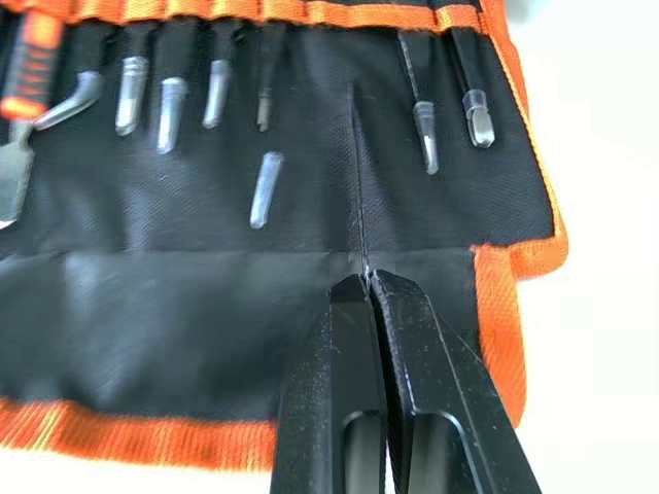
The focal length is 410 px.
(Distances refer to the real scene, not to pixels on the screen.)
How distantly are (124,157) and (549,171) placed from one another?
0.14 m

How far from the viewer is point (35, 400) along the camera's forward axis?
94 mm

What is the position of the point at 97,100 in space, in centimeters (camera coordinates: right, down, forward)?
(-7.3, -4.5, 12.5)

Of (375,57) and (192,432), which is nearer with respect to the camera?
(192,432)

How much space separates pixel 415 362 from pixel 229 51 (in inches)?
4.65

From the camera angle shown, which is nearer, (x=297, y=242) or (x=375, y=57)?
(x=297, y=242)

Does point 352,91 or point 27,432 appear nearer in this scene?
point 27,432

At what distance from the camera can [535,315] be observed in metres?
0.11

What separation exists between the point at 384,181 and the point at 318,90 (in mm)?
38

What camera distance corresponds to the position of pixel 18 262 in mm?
103

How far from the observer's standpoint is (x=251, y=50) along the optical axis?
0.14 meters

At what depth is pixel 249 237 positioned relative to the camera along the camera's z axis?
0.372 ft

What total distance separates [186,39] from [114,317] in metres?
0.09

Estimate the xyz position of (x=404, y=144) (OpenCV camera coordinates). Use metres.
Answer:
(0.024, -0.032, 0.128)

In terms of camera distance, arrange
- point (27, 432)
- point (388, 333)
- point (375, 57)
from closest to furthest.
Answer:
point (388, 333) → point (27, 432) → point (375, 57)

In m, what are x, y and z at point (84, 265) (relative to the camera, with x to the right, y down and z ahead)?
(-0.065, 0.005, 0.107)

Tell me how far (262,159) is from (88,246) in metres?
0.05

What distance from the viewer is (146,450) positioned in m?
0.09

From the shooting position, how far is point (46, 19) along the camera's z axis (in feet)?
0.41

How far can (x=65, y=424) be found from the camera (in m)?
0.09

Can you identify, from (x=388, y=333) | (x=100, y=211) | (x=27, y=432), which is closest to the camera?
(x=388, y=333)

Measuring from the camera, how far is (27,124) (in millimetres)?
116

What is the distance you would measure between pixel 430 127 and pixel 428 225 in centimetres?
3.5
